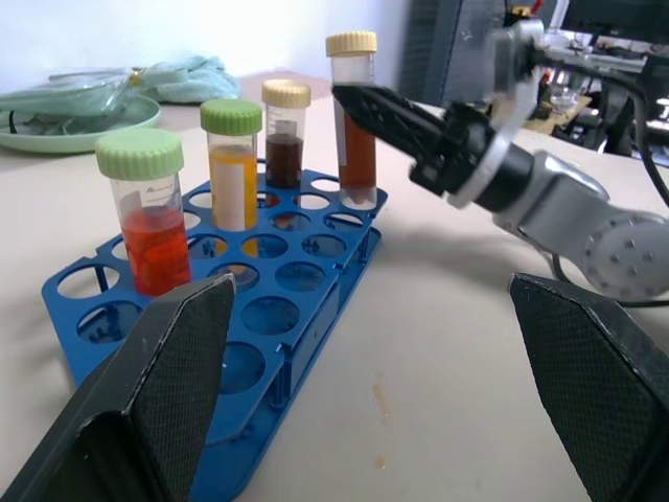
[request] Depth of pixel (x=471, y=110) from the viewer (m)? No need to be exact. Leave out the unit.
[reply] 0.26
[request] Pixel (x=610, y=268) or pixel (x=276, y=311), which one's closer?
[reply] pixel (x=276, y=311)
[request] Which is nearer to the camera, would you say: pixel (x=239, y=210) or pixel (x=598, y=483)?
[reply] pixel (x=598, y=483)
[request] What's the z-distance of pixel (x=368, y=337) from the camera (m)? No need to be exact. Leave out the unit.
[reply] 0.25
